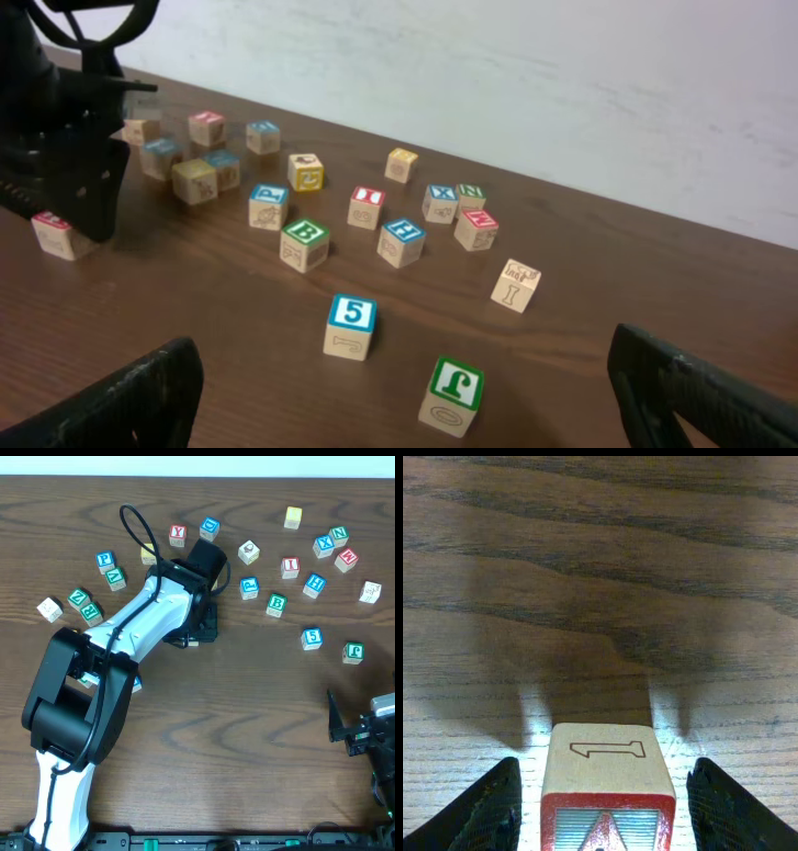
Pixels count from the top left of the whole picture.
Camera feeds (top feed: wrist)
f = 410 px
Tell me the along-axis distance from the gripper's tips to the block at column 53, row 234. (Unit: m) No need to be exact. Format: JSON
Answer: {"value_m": 0.19}
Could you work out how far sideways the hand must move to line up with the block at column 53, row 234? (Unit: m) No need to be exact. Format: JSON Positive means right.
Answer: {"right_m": -0.25}
